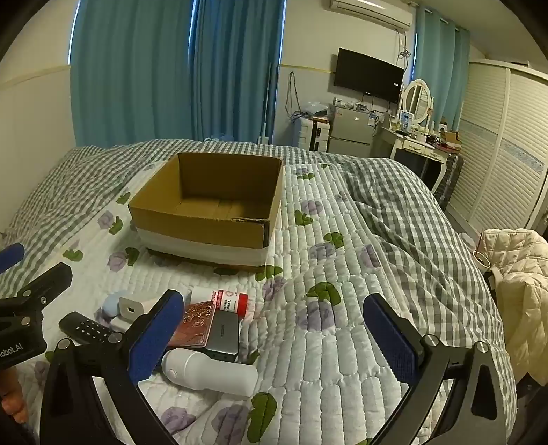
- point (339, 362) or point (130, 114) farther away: Point (130, 114).
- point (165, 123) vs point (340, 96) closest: Point (165, 123).
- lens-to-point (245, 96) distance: 2.0 meters.
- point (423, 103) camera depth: 1.7 meters.
